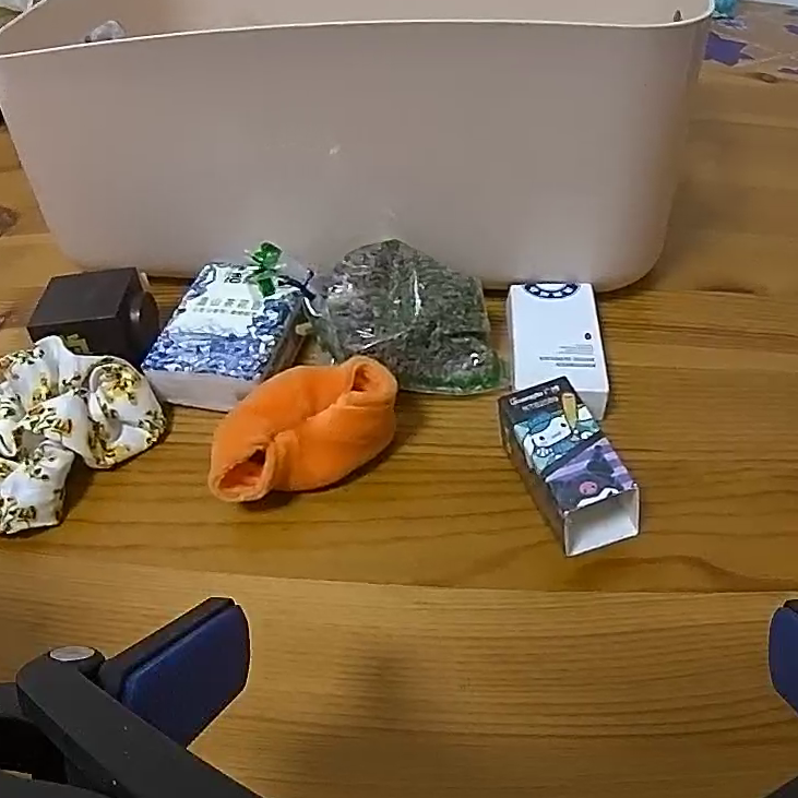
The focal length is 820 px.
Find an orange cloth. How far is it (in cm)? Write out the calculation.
Position in the image: (308, 444)
Edge pixels: (211, 448), (395, 411)
Size in pixels = √((395 − 211)² + (448 − 411)²) = 188 px
True size ≈ 5.9 cm
Distance = focal length × true size ÷ size in pixels = 820 × 5.9 ÷ 188 = 25.7 cm
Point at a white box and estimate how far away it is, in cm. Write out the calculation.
Position in the image: (559, 341)
Edge pixels: (511, 352), (603, 347)
Size in pixels = √((603 − 511)² + (352 − 347)²) = 92 px
True size ≈ 3.2 cm
Distance = focal length × true size ÷ size in pixels = 820 × 3.2 ÷ 92 = 28.5 cm
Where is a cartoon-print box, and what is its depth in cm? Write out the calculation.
Position in the image: (570, 477)
Edge pixels: (526, 387), (614, 543)
Size in pixels = √((614 − 526)² + (543 − 387)²) = 179 px
True size ≈ 5.5 cm
Distance = focal length × true size ÷ size in pixels = 820 × 5.5 ÷ 179 = 25.2 cm
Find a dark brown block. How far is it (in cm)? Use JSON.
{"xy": [95, 313], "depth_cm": 27.1}
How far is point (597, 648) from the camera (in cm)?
21.9
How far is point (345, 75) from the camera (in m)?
0.248
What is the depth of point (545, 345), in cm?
28.6
